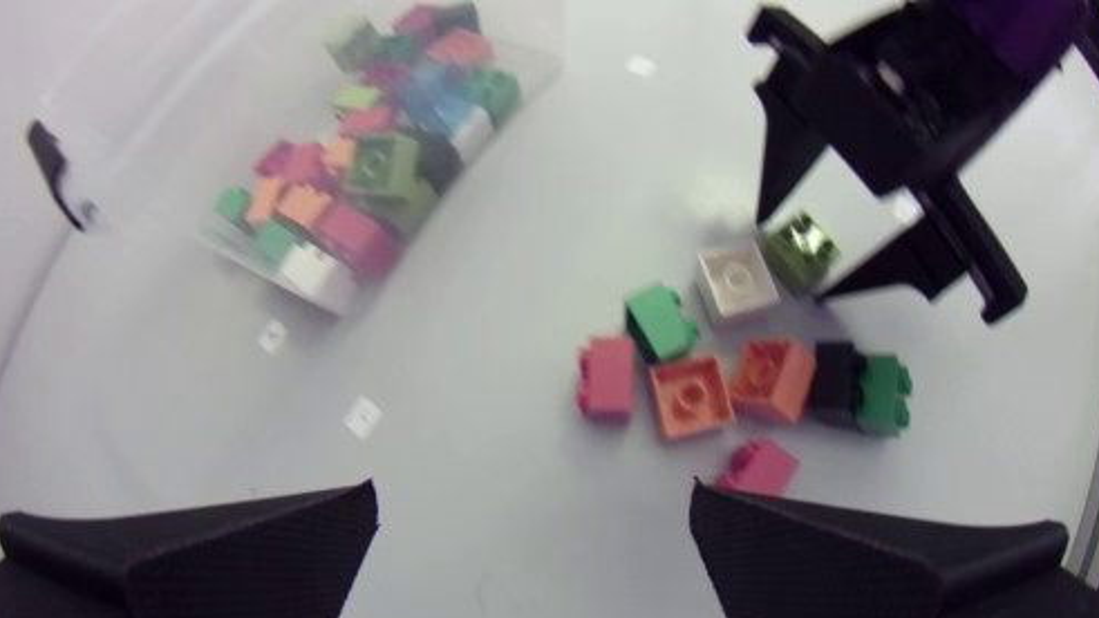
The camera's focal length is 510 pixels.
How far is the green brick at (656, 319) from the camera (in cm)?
22.1
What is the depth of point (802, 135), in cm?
17.8
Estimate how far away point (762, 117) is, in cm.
27.0
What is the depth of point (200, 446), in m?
0.270
